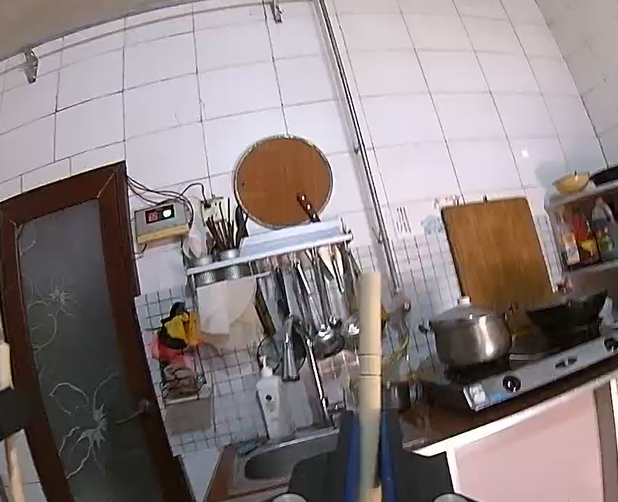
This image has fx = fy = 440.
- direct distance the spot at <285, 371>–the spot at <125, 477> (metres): 0.77
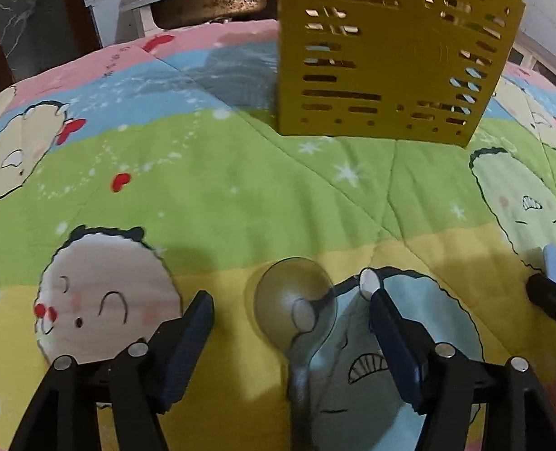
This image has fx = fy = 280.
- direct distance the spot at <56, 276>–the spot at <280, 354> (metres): 0.13
